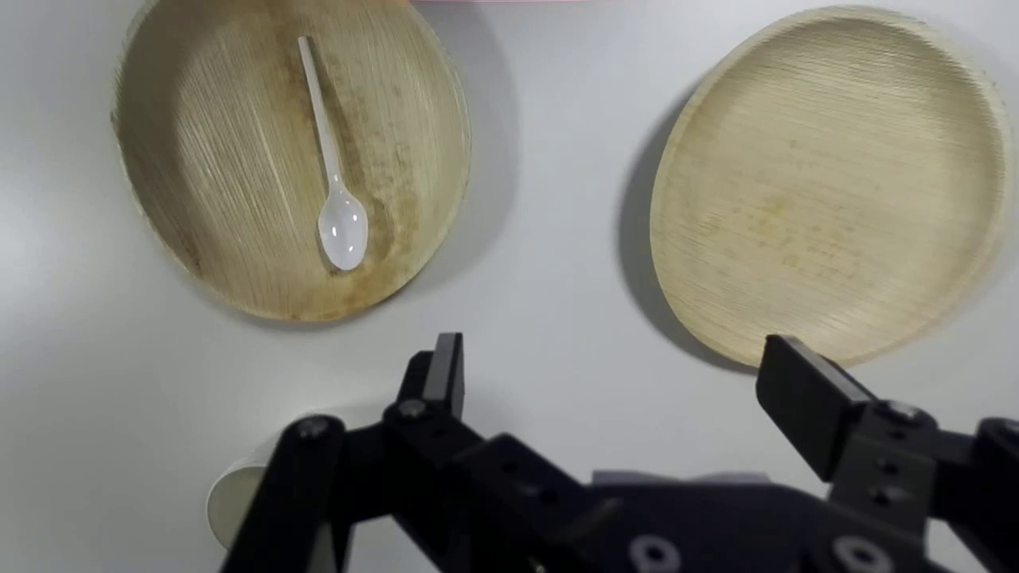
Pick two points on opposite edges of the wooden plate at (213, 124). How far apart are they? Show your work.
True size ≈ 24.4 cm
Edge pixels: (123, 160), (469, 160)
Size in the image = 469 - 123 = 346 px
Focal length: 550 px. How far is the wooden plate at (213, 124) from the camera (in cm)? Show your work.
Distance = focal length × true size / size in the image = 550 × 24.4 / 346 = 38.8 cm
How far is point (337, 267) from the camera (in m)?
0.411
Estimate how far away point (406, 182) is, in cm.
39.9
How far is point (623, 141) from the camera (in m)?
0.391
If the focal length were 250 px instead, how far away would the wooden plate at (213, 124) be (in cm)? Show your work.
Distance = focal length × true size / size in the image = 250 × 24.4 / 346 = 17.6 cm
